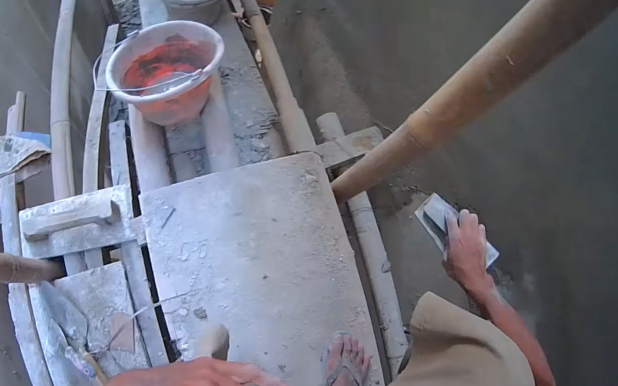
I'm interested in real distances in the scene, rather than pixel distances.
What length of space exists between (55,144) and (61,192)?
15.5 cm

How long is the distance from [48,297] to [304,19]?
1331mm

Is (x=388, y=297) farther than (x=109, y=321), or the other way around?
(x=388, y=297)

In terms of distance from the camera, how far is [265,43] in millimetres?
875

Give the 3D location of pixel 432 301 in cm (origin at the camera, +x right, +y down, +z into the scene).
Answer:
(14.4, 11.8, 30.7)

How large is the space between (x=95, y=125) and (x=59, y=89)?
0.209 meters

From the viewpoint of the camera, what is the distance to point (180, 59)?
62.8 cm

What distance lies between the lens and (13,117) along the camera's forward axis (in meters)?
0.587

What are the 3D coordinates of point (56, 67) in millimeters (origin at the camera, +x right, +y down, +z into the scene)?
(-805, -452, 671)

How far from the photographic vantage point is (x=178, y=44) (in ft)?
1.948

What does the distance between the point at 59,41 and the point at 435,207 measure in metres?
1.262

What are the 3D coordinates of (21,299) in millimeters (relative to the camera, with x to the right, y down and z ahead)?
(-715, 263, 461)

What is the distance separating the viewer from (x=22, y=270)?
40.4cm

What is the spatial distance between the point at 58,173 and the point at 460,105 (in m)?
0.926

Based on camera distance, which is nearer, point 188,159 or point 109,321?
point 109,321

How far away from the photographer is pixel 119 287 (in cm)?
57.7

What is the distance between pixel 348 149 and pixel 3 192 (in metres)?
0.976

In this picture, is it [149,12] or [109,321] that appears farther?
[149,12]

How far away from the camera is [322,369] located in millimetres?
553

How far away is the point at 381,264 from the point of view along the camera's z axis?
792mm

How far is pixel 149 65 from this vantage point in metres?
0.591
